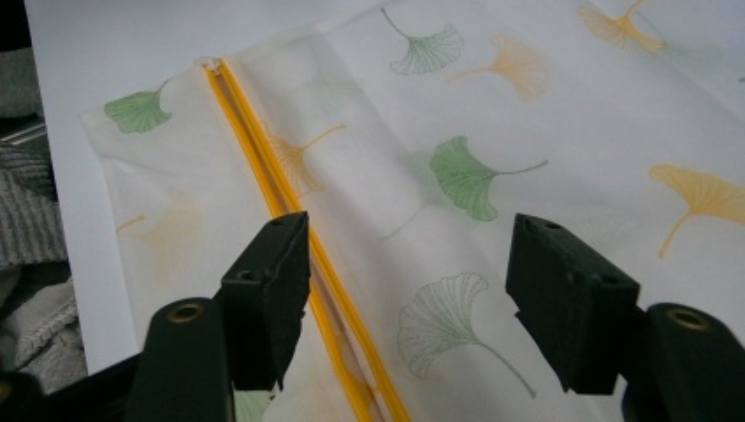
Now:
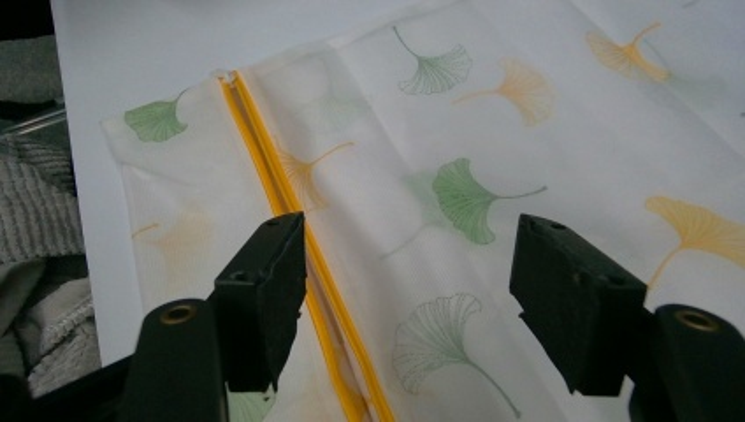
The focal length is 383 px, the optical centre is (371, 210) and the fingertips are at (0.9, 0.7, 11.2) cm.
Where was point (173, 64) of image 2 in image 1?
[154, 54]
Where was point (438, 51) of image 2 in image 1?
[429, 32]
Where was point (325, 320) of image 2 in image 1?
[326, 308]
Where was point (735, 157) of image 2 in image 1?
[737, 122]
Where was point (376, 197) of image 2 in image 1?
[373, 179]
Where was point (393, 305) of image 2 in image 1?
[395, 288]
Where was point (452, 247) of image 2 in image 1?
[454, 225]
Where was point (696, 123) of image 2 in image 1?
[695, 91]
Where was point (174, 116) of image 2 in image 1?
[158, 106]
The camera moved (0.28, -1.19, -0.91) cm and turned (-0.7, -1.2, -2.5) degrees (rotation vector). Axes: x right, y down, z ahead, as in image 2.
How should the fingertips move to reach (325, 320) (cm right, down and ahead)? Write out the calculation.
Same point in image 1: (326, 308)
Lens distortion: small
Without the rotation = (326, 308) rotated by (0.7, 1.2, 2.5) degrees = (330, 301)
Parallax in y = 301 - 320 = -19 px
Pixels from centre = 301 - 210 = 91 px
Depth = (focal length * move down - pixels from centre * move ahead) / parallax = (383 * (-1.19) - 91 * (-0.91)) / (-19) = (-455.77 - (-82.81)) / (-19) = -372.96 / (-19) = 19.6 cm
Right of the camera = (x - centre x) * depth / focal length = (325 - 371) * 19.6 / 383 = -2.4 cm
Down from the camera = (y - centre y) * depth / focal length = (320 - 210) * 19.6 / 383 = 5.6 cm
Offset = (right, down, depth) - fingertips = (-2.4, 5.6, 19.6) - (0.9, 0.7, 11.2) = (-3.3, 4.9, 8.4) cm
Between the fingers? no
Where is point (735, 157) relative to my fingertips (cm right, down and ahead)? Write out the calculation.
Same point in image 1: (737, 122)
Lens distortion: small
Without the rotation = (737, 122) rotated by (0.7, 1.2, 2.5) degrees = (757, 132)
Parallax in y = 132 - 157 = -25 px
Pixels from centre = 132 - 210 = -78 px
Depth = (focal length * move down - pixels from centre * move ahead) / parallax = (383 * (-1.19) - (-78) * (-0.91)) / (-25) = (-455.77 - 70.98) / (-25) = -526.75 / (-25) = 21.1 cm
Right of the camera ≈ 20.2 cm
Down from the camera ≈ -3.0 cm
Offset = (right, down, depth) - fingertips = (20.2, -3.0, 21.1) - (0.9, 0.7, 11.2) = (19.3, -3.7, 9.9) cm
Between the fingers? no
